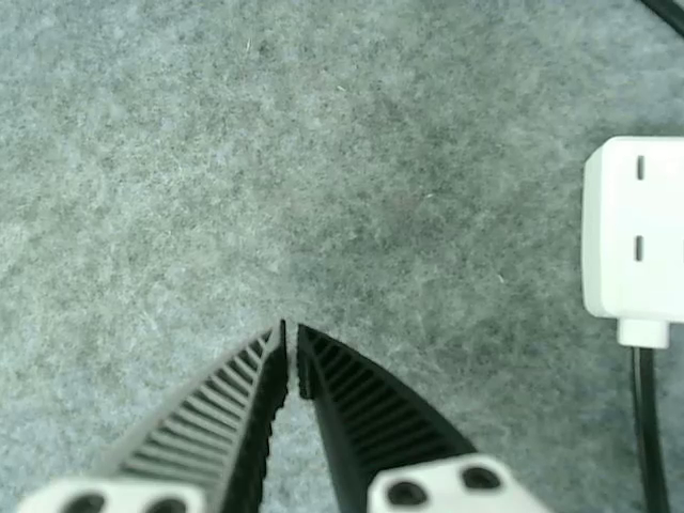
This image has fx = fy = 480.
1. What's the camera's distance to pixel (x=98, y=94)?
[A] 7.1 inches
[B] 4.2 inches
A
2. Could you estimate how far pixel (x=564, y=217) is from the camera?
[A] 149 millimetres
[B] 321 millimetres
A
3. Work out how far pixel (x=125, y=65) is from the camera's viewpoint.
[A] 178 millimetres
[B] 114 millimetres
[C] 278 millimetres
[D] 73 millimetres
A
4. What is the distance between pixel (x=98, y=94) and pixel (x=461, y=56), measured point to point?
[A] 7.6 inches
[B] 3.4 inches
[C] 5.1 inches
C
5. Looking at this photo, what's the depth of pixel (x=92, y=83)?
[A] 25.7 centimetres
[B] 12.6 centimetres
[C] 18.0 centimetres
C
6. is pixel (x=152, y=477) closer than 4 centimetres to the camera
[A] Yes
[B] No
B
